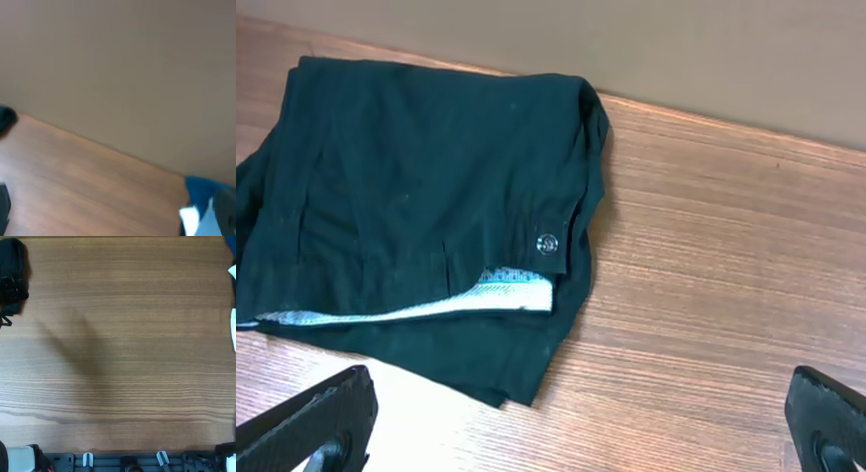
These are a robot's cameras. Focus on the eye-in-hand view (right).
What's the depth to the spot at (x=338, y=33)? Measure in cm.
about 45.6 cm

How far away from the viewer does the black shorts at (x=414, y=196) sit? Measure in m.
about 0.339 m

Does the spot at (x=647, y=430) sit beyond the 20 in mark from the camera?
no

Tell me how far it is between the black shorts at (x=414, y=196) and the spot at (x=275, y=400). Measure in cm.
about 16.8 cm

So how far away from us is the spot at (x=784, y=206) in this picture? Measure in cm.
about 36.9 cm

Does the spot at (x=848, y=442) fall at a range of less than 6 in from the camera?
yes

